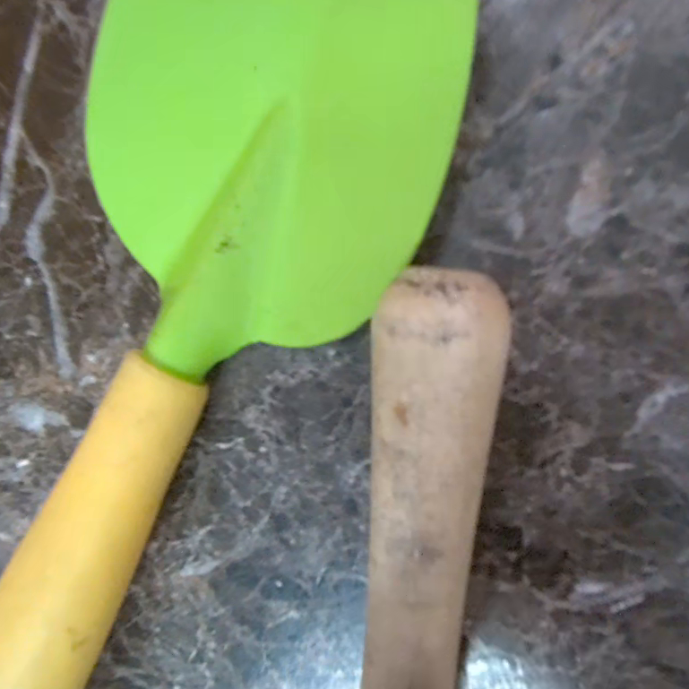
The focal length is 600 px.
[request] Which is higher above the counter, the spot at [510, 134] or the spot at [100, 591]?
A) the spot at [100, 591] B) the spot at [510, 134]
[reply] A
